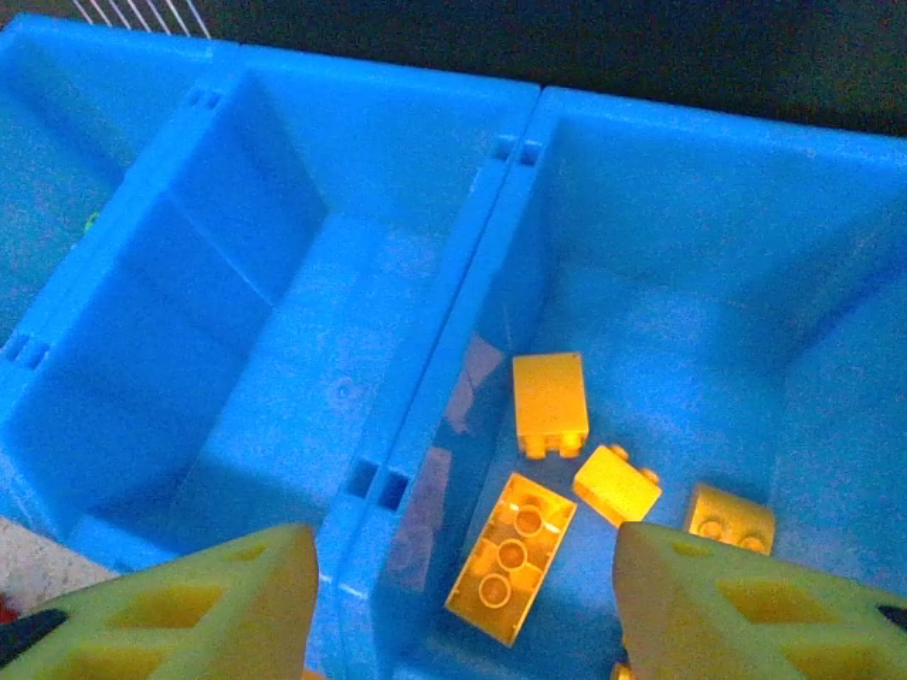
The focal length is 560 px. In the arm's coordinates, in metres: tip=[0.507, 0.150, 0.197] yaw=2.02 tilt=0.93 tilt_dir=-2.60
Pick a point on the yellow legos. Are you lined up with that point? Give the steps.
Yellow legos: pixel (513, 556)
Spot straight below the gripper: (510, 594)
Error right in the picture ~ 0.002 m
Error up in the picture ~ 0.015 m
Picture right, in the arm's axes = (cos(yaw), sin(yaw)) = (cos(2.02), sin(2.02)) = (-0.434, 0.901)
Picture up, in the arm's axes = (-sin(yaw), cos(yaw)) = (-0.901, -0.434)
Move = error right * picture right + error up * picture up = 0.002 * (-0.434, 0.901) + 0.015 * (-0.901, -0.434) = (-0.014, -0.005) m
New position = tip + move = (0.507, 0.150) + (-0.014, -0.005) = (0.493, 0.145) m
Distance to move = sqrt((-0.014)**2 + (-0.005)**2) = 0.015 m
Lined up (within 0.02 m)? 0.015 < 0.02, so yes
